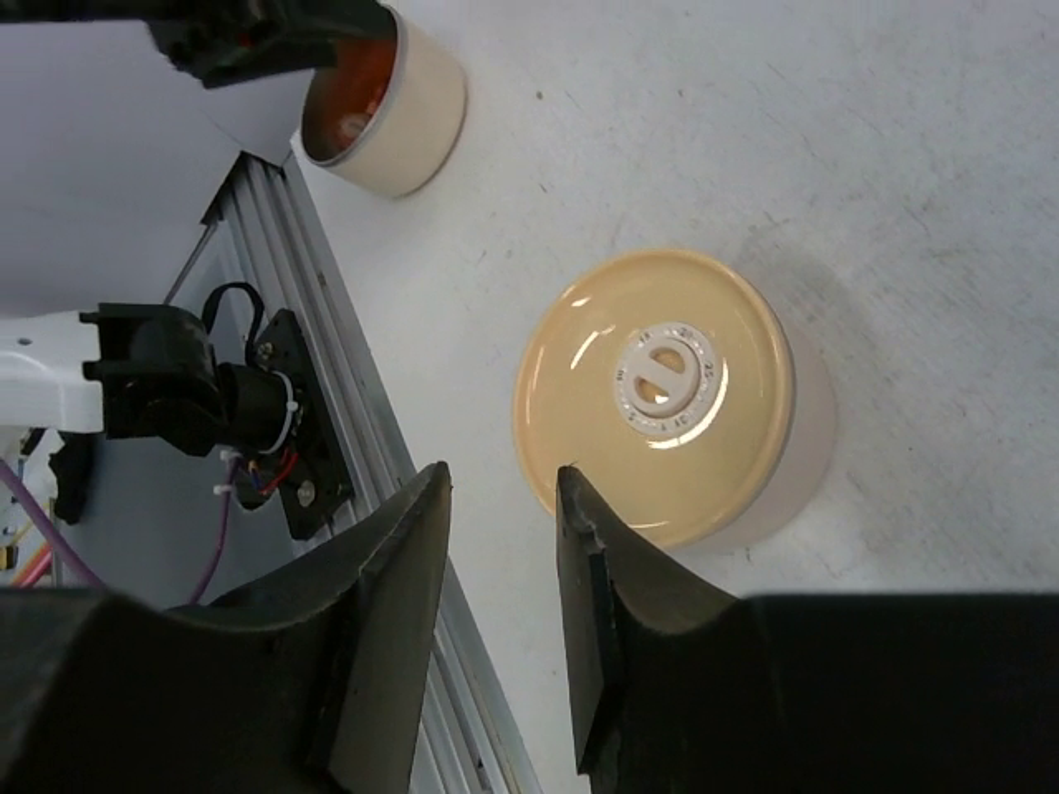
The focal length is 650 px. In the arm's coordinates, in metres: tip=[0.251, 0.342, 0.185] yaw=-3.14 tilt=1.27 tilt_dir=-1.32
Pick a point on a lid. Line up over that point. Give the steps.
Lid: pixel (656, 381)
Spot straight below the gripper: (687, 520)
Gap right in the image ~ -0.008 m
Gap up in the image ~ 0.051 m
Image right, in the arm's axes = (cos(yaw), sin(yaw)) = (cos(-3.14), sin(-3.14)) = (-1.000, -0.002)
Image up, in the arm's axes = (-sin(yaw), cos(yaw)) = (0.002, -1.000)
Move = gap right * image right + gap up * image up = -0.008 * (-1.000, -0.002) + 0.051 * (0.002, -1.000) = (0.008, -0.051) m
New position = tip + move = (0.251, 0.342) + (0.008, -0.051) = (0.259, 0.291) m
Distance to move = sqrt(0.008**2 + (-0.051)**2) = 0.052 m
Lined up already (within 0.02 m)? 0.052 >= 0.02, so no
